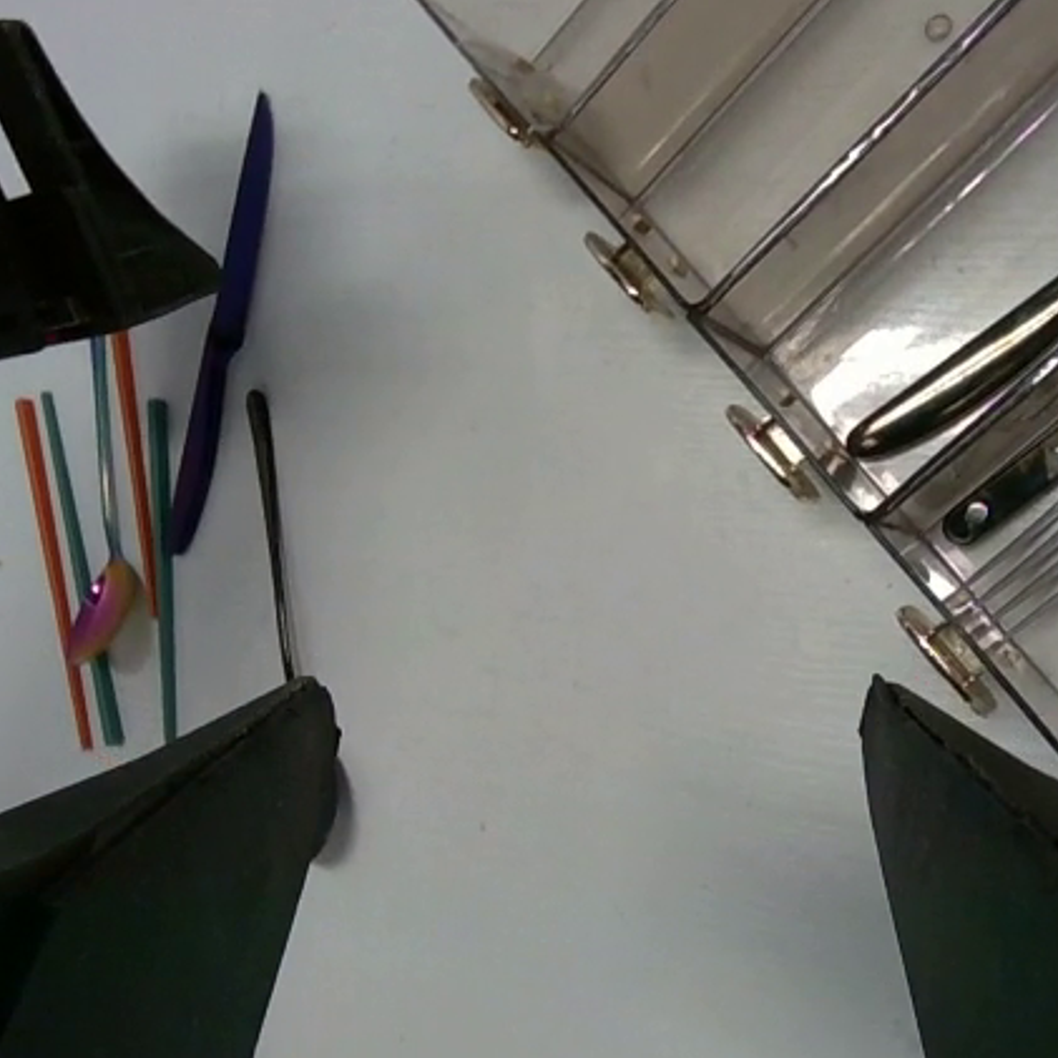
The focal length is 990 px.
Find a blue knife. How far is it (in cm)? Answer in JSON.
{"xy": [227, 330], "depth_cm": 44.8}
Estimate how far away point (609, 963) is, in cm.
36.9
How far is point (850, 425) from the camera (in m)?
0.327
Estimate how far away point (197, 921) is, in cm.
10.3
